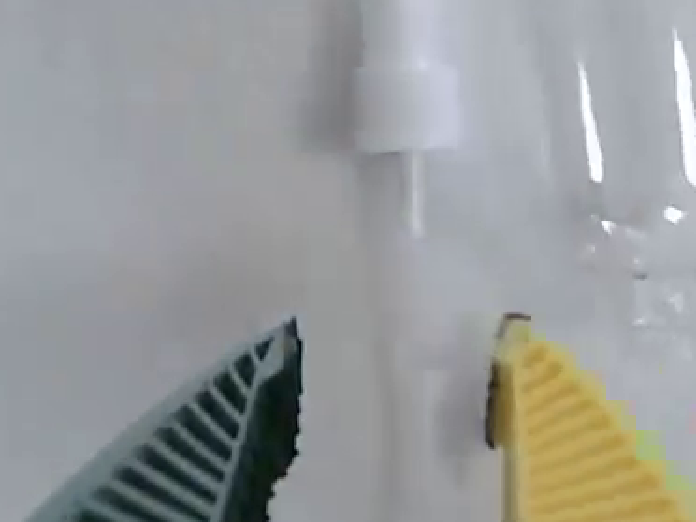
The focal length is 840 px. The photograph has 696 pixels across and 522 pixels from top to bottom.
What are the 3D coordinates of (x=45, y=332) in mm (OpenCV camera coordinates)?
(-72, 17, 206)

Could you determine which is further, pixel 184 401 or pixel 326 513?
pixel 326 513

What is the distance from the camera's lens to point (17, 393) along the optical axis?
0.680 ft

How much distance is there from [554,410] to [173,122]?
0.378 ft

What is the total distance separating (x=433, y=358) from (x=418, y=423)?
1.6 cm

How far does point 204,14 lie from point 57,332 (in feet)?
0.270

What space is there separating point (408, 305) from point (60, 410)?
8.8cm

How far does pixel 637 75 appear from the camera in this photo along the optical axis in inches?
6.71

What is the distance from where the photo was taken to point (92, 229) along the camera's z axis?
19.9 centimetres

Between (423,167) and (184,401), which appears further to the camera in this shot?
(423,167)

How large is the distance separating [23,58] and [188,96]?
0.132ft

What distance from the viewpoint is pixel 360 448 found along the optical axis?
0.195 m

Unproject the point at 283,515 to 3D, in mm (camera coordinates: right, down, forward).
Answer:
(-15, 59, 201)

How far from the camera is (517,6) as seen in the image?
0.567ft

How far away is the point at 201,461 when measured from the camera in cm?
10.3

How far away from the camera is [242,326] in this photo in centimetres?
19.5

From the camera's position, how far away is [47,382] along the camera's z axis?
8.09 inches

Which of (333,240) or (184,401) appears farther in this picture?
(333,240)

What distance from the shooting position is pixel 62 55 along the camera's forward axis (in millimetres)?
193

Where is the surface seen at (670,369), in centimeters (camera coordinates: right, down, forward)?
(6.8, 2.3, 17.9)

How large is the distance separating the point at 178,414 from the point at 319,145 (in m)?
0.089
